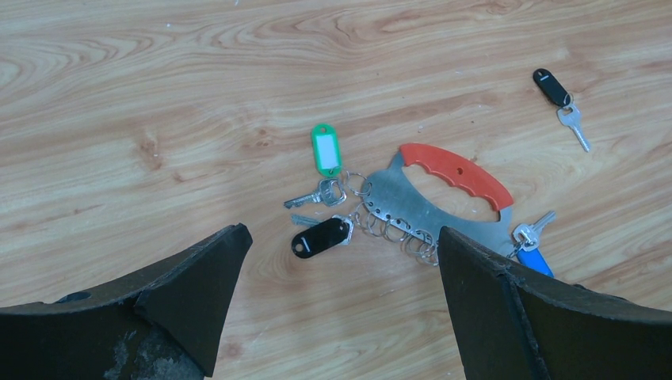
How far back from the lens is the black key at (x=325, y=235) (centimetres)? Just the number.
28.2
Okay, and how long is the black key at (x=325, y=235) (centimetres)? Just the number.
5.0
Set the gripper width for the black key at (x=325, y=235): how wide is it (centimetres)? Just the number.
2.2
